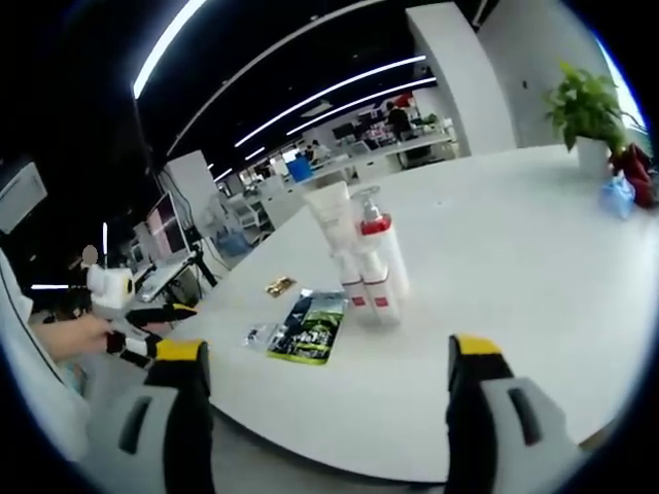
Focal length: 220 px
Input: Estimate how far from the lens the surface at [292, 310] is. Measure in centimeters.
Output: 38.1 cm.
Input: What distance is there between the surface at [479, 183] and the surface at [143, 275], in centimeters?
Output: 187.9 cm.
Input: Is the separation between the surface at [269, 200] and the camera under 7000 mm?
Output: Yes.
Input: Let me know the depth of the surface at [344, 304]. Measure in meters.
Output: 0.342 m.
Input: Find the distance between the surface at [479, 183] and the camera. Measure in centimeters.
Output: 53.8 cm.
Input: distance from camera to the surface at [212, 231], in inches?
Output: 159.8 in.
